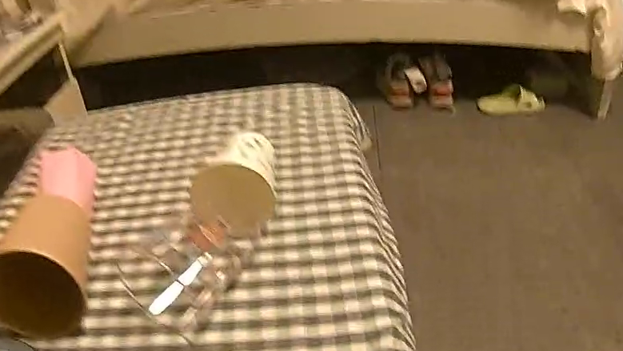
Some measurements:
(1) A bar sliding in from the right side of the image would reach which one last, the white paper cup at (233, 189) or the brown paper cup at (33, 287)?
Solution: The brown paper cup
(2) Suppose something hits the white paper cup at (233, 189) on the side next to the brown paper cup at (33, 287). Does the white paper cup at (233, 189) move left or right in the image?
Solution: Right
